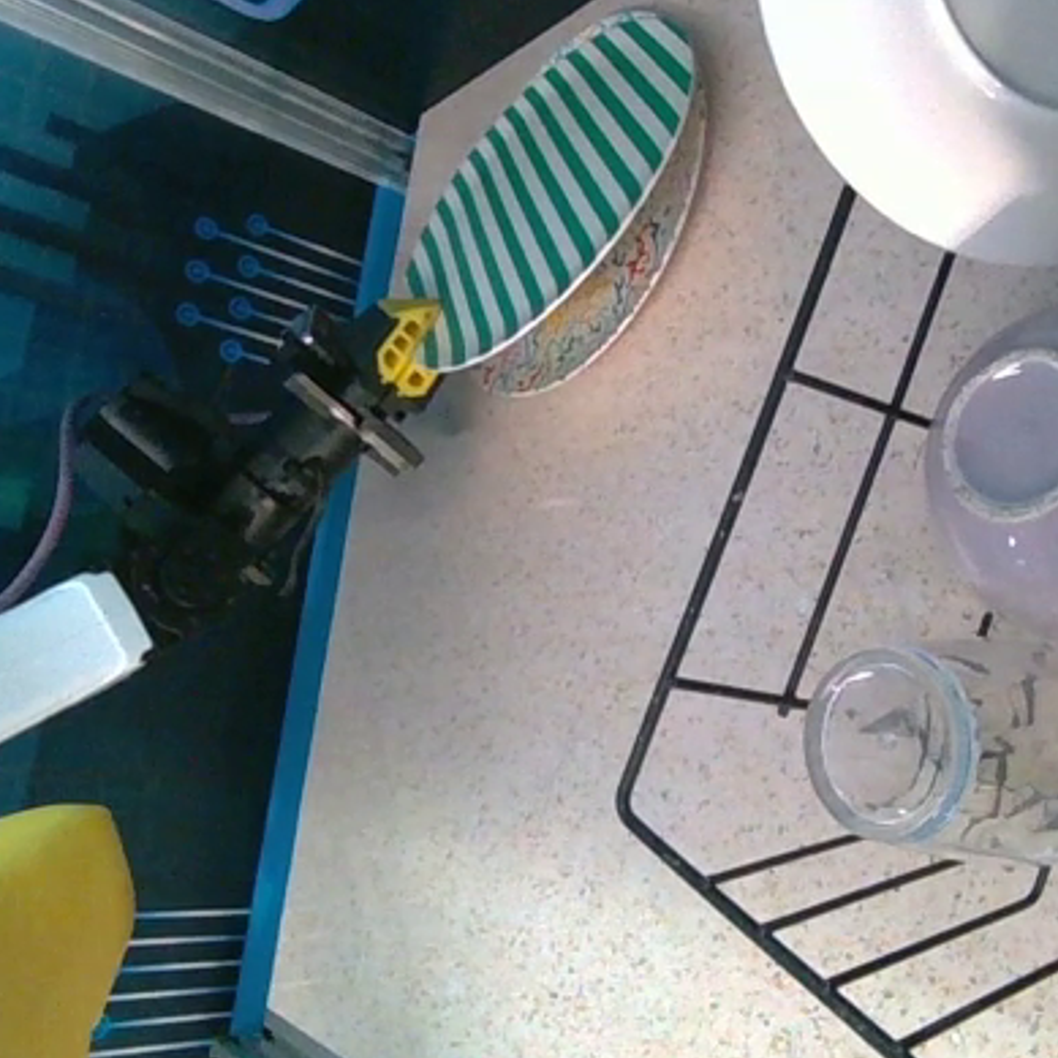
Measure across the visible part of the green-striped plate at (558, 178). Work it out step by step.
True span ≈ 24.8 cm
Edges: (422, 357), (673, 21)
Span in the image = √((673 − 422)² + (357 − 21)²) = 419 px
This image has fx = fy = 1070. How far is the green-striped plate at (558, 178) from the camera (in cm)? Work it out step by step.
Distance = focal length × true span ÷ span in the image = 1070 × 24.8 ÷ 419 = 63.3 cm
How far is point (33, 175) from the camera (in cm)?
76.9
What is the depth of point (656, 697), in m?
0.36
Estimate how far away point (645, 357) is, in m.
0.59
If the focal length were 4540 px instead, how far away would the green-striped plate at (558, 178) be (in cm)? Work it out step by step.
Distance = focal length × true span ÷ span in the image = 4540 × 24.8 ÷ 419 = 268.7 cm
